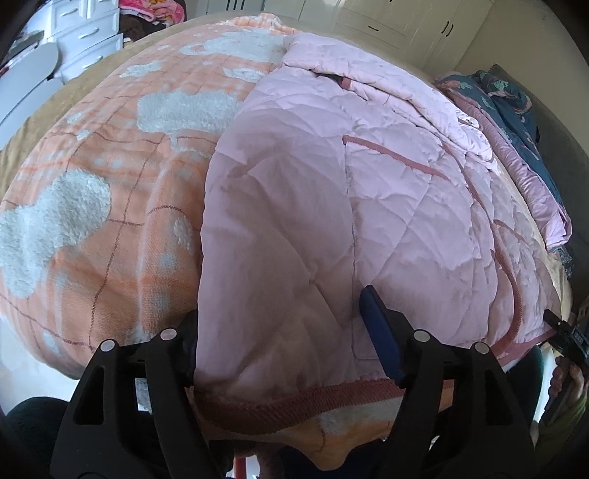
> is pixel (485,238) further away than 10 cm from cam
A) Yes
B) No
A)
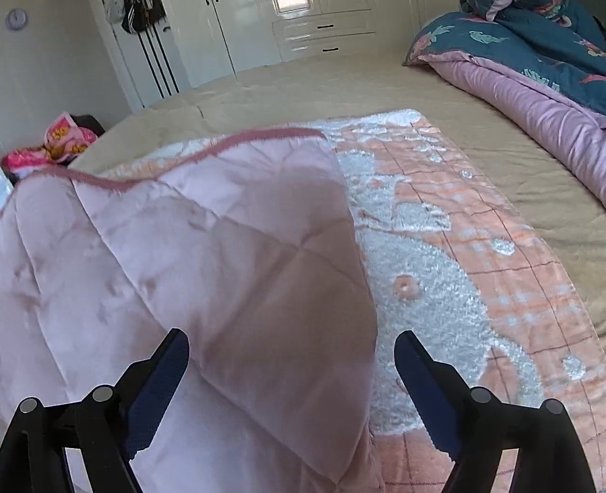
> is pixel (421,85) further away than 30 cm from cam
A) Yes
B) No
A)
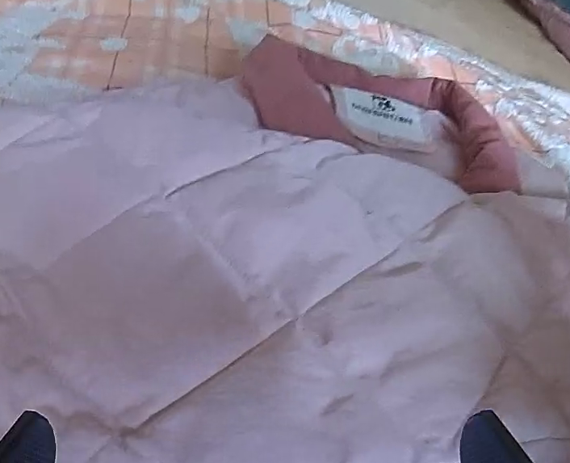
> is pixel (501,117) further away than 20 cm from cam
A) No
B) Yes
B)
